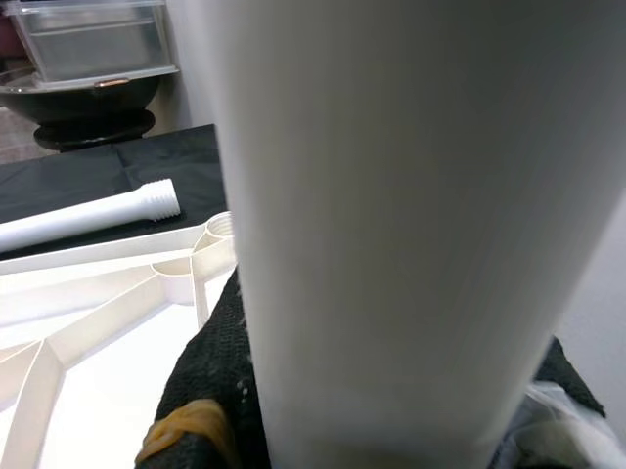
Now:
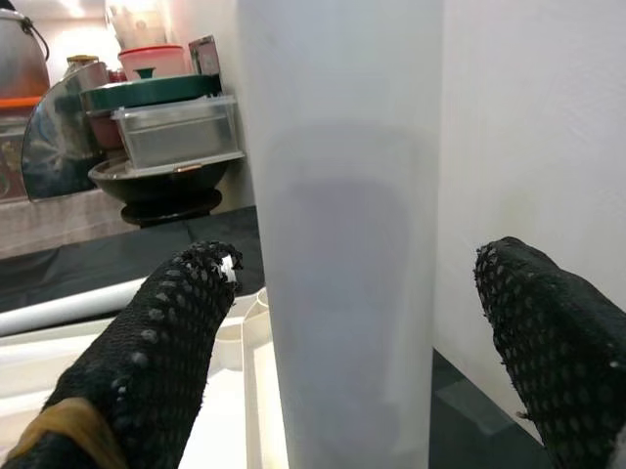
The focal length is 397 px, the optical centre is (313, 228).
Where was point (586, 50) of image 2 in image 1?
out of view
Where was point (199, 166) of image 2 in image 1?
[125, 81]
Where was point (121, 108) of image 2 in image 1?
[16, 2]
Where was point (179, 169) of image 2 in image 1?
[101, 84]
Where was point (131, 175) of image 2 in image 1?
[41, 89]
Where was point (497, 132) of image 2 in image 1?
hidden
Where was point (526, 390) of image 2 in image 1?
on the gripper
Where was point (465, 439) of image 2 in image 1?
hidden
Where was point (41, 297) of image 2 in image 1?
out of view
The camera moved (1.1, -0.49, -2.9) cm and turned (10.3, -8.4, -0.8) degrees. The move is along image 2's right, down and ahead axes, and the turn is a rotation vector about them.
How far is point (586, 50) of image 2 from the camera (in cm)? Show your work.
Same point in image 1: out of view, so can't triangulate
Estimated depth ≈ 26.7 cm
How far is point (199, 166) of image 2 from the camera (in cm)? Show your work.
Same point in image 1: (125, 81)
Lens distortion: small
Corrected for the turn = (125, 81) rotated by (-10.3, 8.4, 0.8) degrees = (200, 162)
Disparity in y = 162 - 166 = -4 px, too small to triangulate
Estimated depth ≈ 89.5 cm
